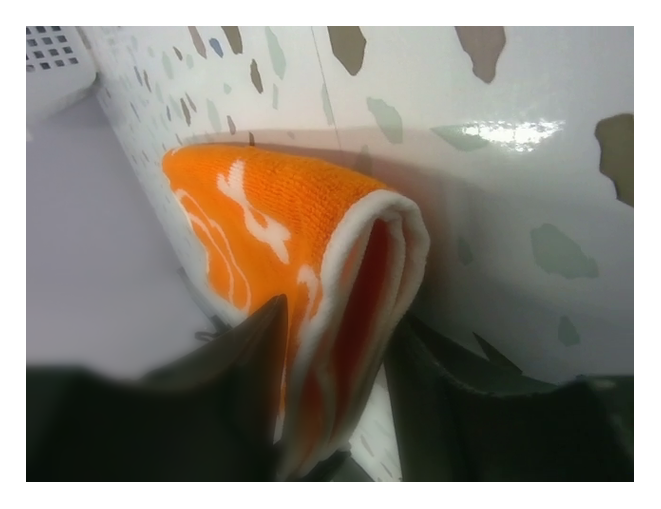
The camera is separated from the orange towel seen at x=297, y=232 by 13 centimeters.
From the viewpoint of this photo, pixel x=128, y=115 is 41 centimeters away.
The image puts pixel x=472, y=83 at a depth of 8 centimeters.
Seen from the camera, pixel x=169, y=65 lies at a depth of 22 centimeters.
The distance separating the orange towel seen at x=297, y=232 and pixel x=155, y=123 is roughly 27 centimeters.
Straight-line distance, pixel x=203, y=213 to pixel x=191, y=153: 5 centimeters.
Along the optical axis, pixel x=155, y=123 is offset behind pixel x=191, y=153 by 11 centimeters.
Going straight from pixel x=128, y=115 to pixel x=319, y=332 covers 42 centimeters.
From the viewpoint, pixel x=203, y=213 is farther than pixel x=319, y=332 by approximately 15 centimeters.
